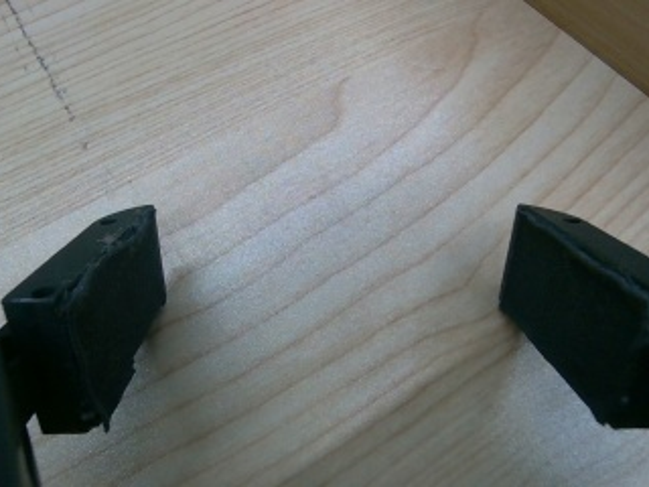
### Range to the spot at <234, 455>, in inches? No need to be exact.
3in

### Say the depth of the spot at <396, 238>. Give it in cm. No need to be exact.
11cm

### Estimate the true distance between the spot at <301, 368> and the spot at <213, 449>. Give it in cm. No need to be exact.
2cm

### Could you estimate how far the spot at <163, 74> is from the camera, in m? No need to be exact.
0.13m

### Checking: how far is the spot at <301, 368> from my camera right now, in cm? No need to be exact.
9cm

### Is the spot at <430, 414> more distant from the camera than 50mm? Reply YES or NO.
YES

